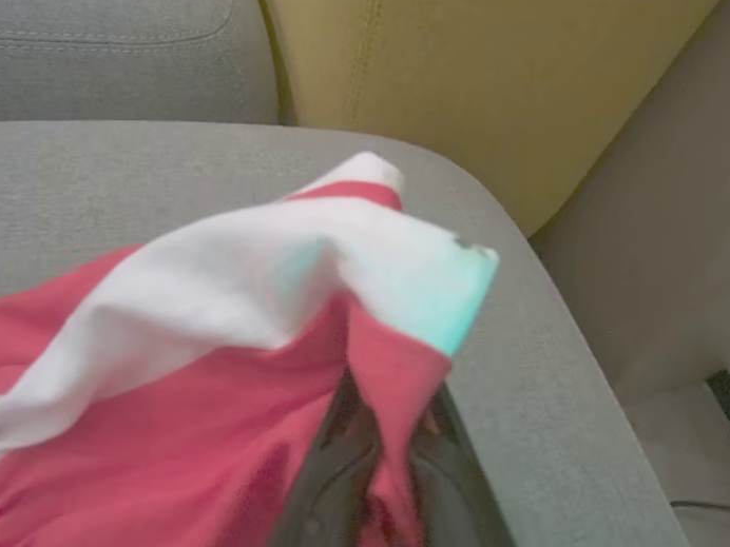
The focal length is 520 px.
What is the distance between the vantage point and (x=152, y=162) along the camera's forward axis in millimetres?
260

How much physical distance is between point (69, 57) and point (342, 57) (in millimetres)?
183

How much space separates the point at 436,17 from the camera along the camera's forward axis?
355 millimetres

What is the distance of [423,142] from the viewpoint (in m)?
0.428

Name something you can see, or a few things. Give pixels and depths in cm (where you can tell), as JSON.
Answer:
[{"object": "yellow back cushion", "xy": [468, 44], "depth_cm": 36.9}, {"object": "garment", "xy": [131, 455]}]

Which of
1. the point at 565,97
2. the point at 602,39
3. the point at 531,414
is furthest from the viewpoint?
the point at 565,97

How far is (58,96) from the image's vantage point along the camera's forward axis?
1.165ft

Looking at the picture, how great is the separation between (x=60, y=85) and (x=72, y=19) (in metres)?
0.043

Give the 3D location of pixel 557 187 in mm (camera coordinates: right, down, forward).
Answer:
(193, -86, 524)

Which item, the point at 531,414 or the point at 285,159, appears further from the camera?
the point at 285,159

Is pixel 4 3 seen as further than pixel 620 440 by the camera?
Yes

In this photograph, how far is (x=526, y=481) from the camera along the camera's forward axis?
0.628 feet

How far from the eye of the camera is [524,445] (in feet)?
0.661

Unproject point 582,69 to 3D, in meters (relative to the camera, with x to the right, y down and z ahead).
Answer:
(0.164, -0.154, 0.400)

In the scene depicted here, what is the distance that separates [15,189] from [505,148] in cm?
35.7

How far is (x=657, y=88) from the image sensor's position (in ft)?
1.539

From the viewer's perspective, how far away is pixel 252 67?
411 millimetres

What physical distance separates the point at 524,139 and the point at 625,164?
155 mm
